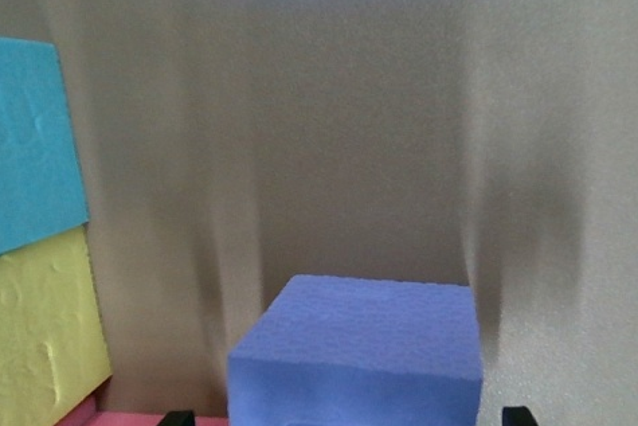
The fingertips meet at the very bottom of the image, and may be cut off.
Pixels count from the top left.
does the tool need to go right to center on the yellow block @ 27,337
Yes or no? No.
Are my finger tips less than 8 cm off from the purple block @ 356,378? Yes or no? Yes.
